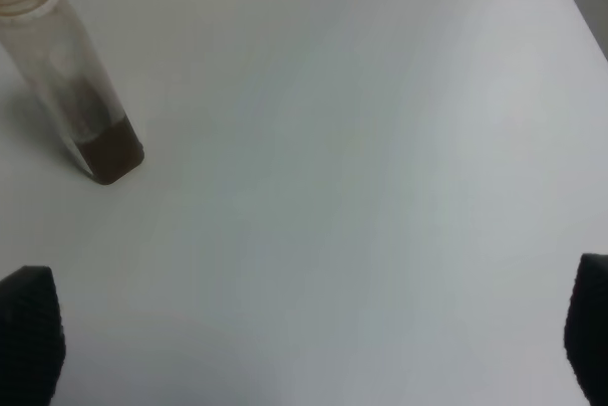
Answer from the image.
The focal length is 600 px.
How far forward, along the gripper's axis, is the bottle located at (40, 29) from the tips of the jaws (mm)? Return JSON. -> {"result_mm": 214}
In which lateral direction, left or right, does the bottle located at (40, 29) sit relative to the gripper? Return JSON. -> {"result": "left"}
